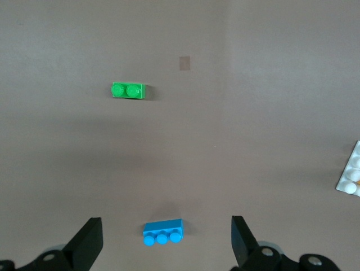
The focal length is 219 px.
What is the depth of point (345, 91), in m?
0.486
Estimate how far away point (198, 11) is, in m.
0.463
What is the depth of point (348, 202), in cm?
53.7
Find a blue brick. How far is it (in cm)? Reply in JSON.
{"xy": [163, 232], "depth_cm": 51.9}
